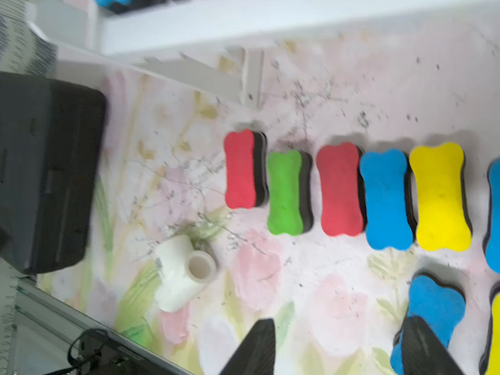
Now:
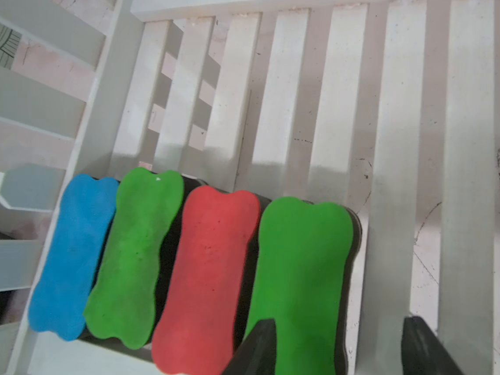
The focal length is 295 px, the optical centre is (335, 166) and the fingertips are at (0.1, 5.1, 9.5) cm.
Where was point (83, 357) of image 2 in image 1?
[138, 23]
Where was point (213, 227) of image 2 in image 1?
out of view
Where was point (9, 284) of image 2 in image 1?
out of view
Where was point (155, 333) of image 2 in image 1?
out of view
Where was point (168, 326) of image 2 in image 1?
out of view
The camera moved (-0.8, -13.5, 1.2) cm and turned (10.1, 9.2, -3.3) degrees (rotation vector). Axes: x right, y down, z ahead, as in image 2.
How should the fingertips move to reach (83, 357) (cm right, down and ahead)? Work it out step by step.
Same point in image 1: (138, 23)
Lens distortion: small
With the camera's turn undone = (138, 23) rotated by (-10.1, -9.2, 3.3) degrees = (88, 57)
Shift in y = 57 - 357 = -300 px
Pixels from centre = 57 - 166 = -109 px
Depth = (focal length * move down - pixels from centre * move ahead) / shift = (295 * (-13.5) - (-109) * 1.2) / (-300) = (-3982.5 - (-130.8)) / (-300) = -3851.7 / (-300) = 12.8 cm
Right of the camera: about -11.0 cm
Down from the camera: about 7.8 cm
From the fingertips = (right, down, depth) - fingertips = (-11.0, 7.8, 12.8) - (0.1, 5.1, 9.5) = (-11.1, 2.7, 3.3) cm
Between the fingers? no
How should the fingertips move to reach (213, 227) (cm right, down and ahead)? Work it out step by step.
Same point in image 1: out of view, so can't triangulate
Depth by eye: about 12.4 cm
Right of the camera: about -5.2 cm
Down from the camera: about 2.4 cm
From the fingertips = (right, down, depth) - fingertips = (-5.2, 2.4, 12.4) - (0.1, 5.1, 9.5) = (-5.3, -2.7, 2.9) cm
Between the fingers? no
